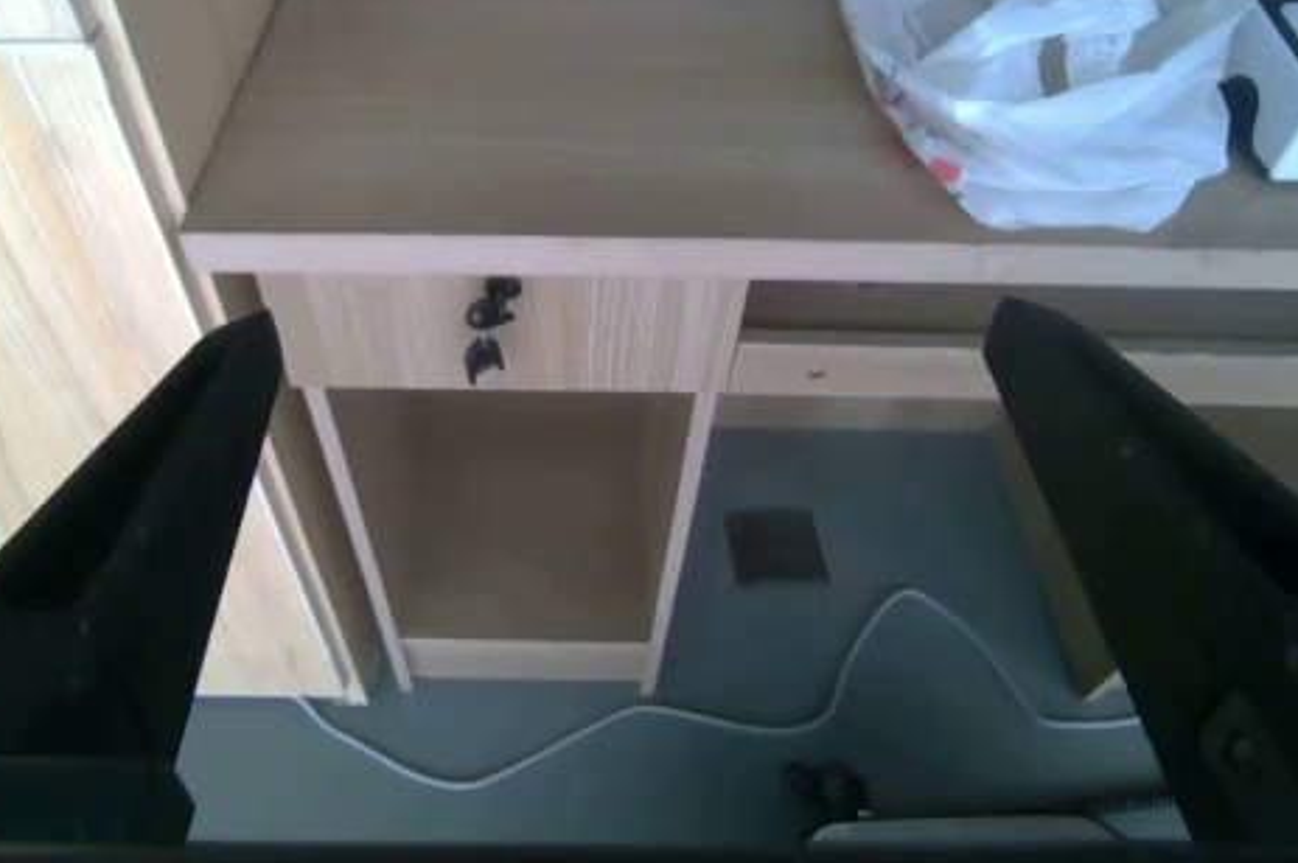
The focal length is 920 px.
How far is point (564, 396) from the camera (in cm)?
114.4
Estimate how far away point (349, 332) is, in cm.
57.5
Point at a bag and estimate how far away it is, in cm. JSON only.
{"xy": [1044, 7], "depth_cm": 44.7}
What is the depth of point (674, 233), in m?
0.508
